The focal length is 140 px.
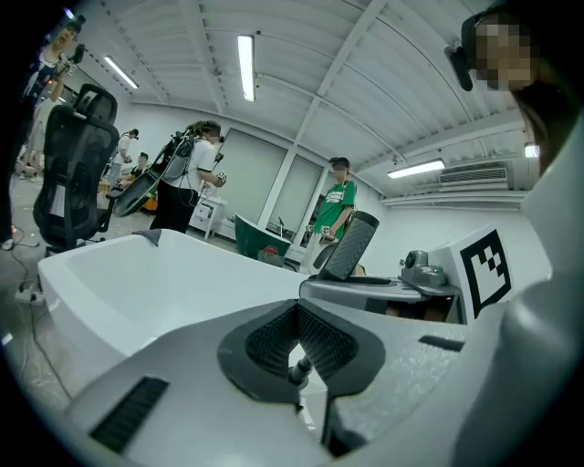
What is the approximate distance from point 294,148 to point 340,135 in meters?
1.222

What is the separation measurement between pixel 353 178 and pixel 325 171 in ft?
2.914

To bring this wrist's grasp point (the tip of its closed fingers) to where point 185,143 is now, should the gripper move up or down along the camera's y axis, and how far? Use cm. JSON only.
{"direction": "up", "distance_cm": 81.8}

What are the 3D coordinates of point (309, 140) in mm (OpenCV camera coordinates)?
(384, -2290, 3045)

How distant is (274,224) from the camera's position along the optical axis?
346.5 centimetres

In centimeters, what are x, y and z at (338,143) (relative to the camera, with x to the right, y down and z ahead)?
(99.7, -203.9, 274.9)

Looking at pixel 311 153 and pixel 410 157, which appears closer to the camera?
pixel 410 157

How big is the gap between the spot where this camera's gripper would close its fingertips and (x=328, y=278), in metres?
0.035

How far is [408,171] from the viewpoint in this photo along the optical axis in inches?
81.72

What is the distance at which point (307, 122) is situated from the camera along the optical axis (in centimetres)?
224.9

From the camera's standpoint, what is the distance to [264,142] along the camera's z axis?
3089mm

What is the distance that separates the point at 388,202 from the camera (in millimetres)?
3640

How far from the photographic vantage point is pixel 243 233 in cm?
248.1

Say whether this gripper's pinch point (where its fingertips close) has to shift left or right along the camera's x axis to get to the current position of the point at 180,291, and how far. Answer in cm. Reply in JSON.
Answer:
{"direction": "left", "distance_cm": 65.2}

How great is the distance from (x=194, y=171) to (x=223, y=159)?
2.492 m

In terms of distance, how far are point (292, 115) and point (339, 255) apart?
10.806ft

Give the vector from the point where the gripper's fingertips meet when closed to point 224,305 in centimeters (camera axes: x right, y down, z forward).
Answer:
(-42.5, 38.2, 61.5)

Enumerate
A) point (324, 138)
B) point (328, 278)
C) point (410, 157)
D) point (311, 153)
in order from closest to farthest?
point (328, 278) < point (410, 157) < point (324, 138) < point (311, 153)

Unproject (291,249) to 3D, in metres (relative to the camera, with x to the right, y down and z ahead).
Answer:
(-0.070, 0.424, 3.494)

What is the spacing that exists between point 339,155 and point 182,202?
3.497m

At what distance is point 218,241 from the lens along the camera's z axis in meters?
2.742

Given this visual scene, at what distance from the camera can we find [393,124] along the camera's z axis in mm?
1598

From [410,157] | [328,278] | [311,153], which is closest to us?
[328,278]

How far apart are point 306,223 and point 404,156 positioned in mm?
2631

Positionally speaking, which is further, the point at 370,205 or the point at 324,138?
the point at 370,205

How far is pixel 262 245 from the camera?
259.2 cm

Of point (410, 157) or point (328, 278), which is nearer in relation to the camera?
point (328, 278)
